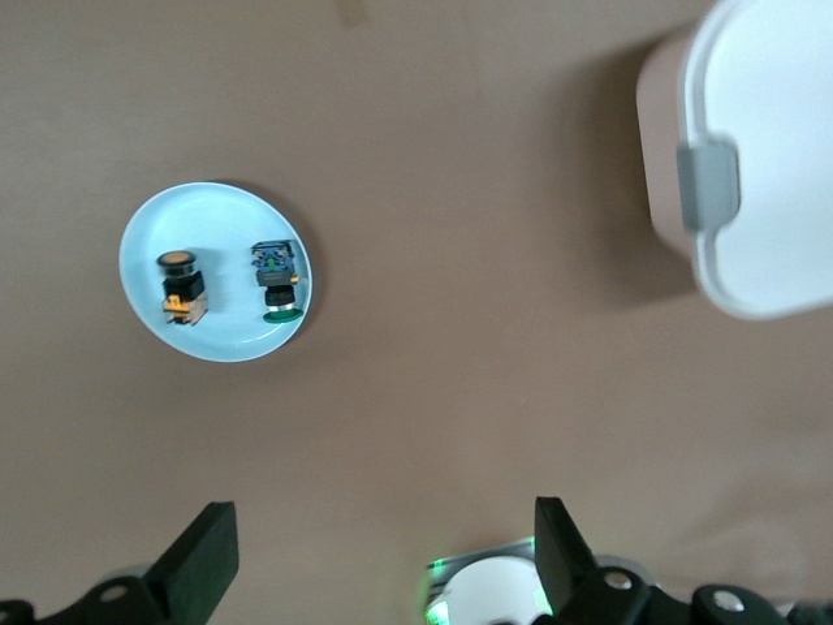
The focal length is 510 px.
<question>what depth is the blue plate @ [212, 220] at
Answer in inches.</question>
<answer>approximately 19.2 in</answer>
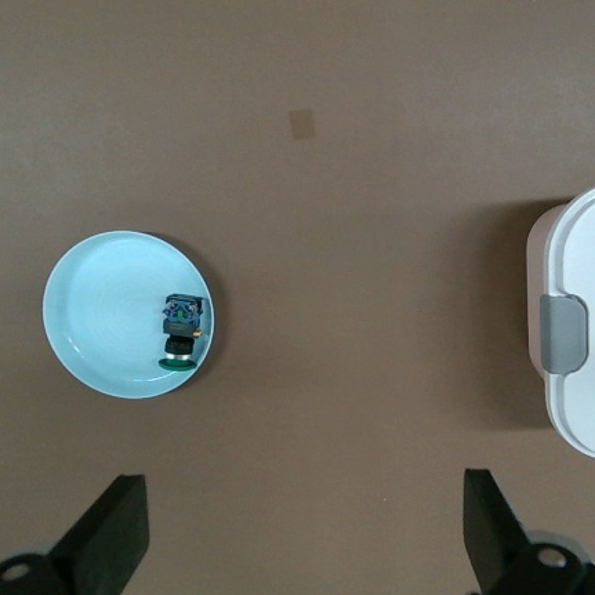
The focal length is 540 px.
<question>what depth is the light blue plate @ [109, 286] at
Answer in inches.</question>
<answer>approximately 22.9 in</answer>
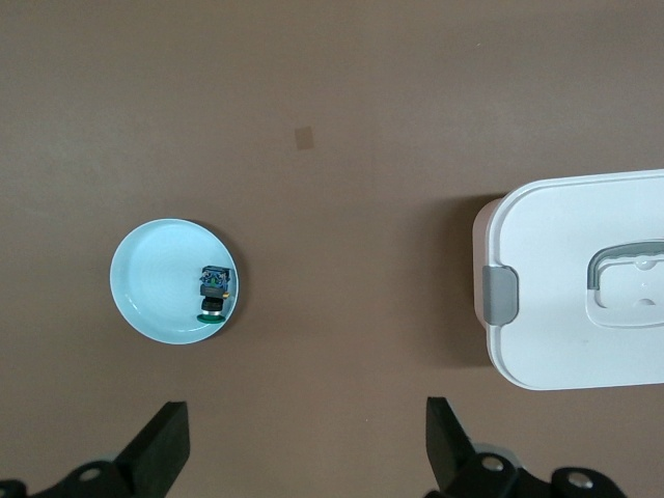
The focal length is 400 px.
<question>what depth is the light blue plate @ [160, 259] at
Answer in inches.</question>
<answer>approximately 22.9 in</answer>
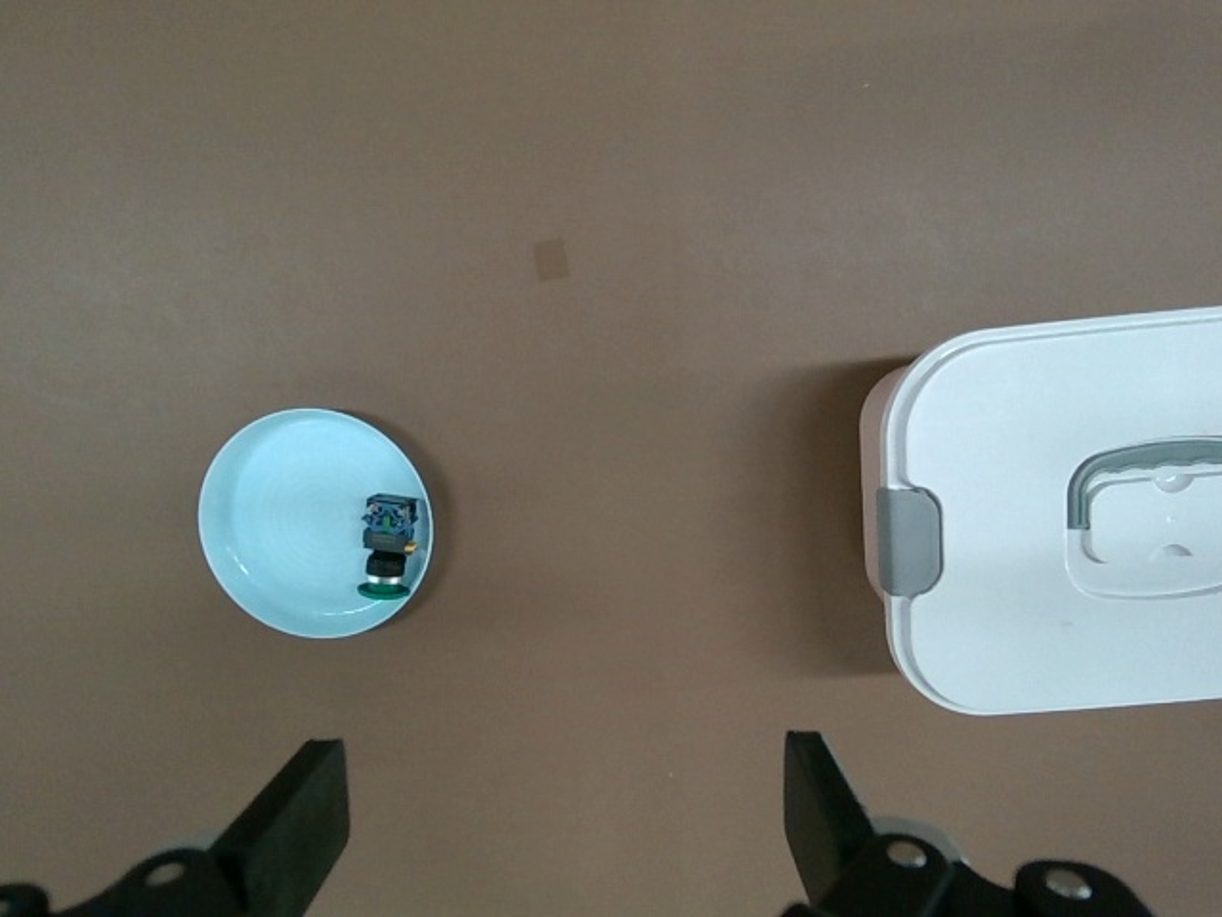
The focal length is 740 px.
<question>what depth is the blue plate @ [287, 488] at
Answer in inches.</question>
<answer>approximately 23.1 in</answer>
